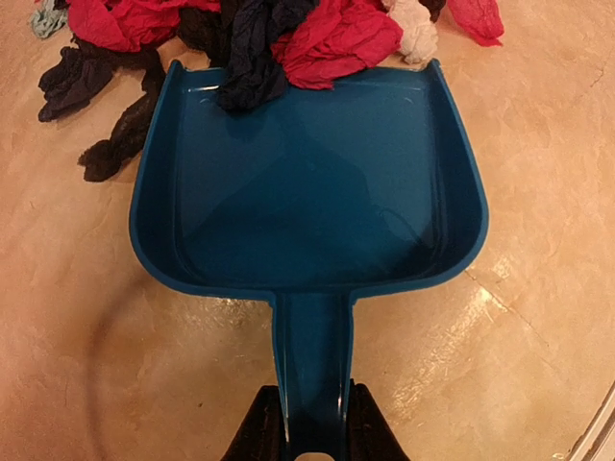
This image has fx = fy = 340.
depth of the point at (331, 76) The depth is 13.4 centimetres.
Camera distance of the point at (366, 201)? Roughly 12.8 centimetres.
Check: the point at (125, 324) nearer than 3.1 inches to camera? No
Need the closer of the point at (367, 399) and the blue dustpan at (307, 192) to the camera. Looks like the point at (367, 399).
